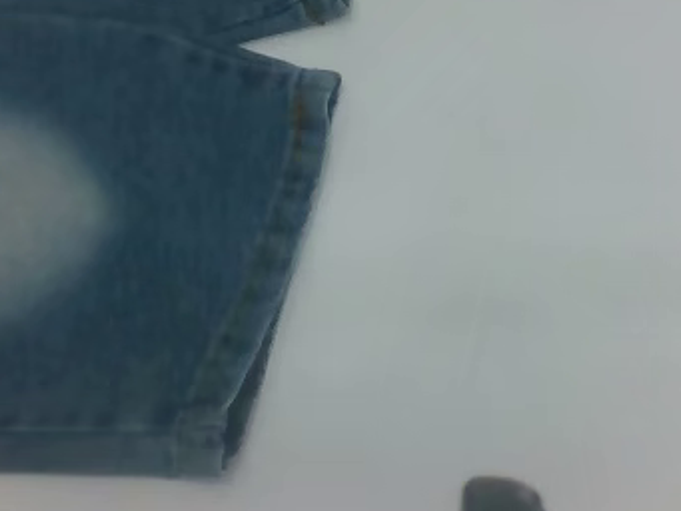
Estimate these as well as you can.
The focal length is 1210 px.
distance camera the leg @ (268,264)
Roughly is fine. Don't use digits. Forty-seven centimetres.
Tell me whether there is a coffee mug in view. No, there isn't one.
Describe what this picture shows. Part of a blue denim garment with a faded patch and stitched hems lies on a plain white surface, with a dark rounded tip poking in at the bottom edge.
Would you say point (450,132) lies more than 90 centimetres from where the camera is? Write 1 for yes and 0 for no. 0
